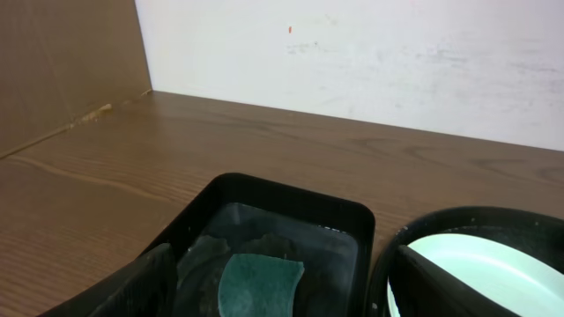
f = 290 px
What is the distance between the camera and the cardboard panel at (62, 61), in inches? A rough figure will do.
19 in
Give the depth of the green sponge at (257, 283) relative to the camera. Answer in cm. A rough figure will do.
23 cm
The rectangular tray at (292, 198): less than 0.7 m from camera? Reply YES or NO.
YES
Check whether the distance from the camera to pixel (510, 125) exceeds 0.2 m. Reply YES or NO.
YES
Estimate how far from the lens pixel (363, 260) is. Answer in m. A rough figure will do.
0.29 m
